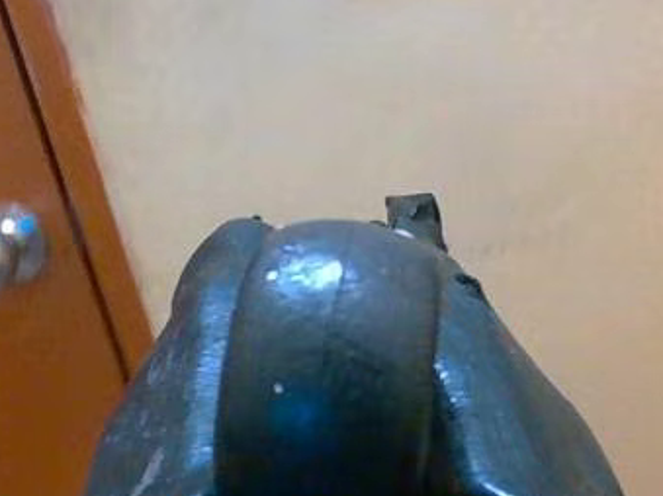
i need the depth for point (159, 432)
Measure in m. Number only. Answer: 0.06
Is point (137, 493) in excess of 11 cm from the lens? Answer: No
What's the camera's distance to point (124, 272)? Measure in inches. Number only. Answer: 23
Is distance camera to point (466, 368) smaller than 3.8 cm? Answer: No
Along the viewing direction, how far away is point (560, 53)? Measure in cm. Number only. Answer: 48
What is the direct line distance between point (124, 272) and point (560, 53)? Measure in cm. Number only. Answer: 34
